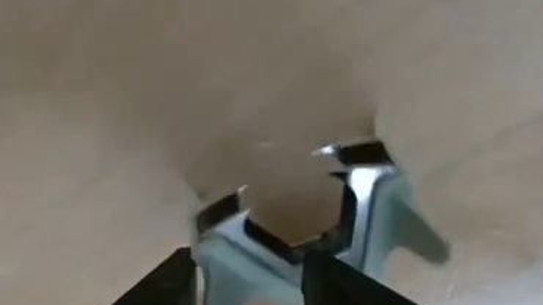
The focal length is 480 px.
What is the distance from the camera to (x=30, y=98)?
98 millimetres

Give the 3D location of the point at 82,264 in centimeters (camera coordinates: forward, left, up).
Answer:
(12.1, 5.1, -3.0)

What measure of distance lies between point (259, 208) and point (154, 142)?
0.031m

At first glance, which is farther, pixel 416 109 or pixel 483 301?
pixel 483 301

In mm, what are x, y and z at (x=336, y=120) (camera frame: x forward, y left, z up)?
(111, -14, 7)

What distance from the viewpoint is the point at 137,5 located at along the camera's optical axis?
0.093 m

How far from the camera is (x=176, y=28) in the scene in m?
0.096

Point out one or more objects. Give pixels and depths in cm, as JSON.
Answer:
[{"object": "small silver stapler remover", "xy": [282, 252], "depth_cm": 12.4}]

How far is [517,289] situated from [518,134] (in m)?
0.054

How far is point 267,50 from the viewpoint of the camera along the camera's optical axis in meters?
0.101

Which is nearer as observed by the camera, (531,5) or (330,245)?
(531,5)

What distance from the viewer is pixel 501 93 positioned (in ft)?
0.373

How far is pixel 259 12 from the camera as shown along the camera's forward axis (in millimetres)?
97

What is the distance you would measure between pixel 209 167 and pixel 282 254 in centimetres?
3.1

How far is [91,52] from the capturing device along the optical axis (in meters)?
0.095

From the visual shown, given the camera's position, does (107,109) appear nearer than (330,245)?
Yes

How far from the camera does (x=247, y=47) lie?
10.0 centimetres

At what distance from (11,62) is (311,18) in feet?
0.204
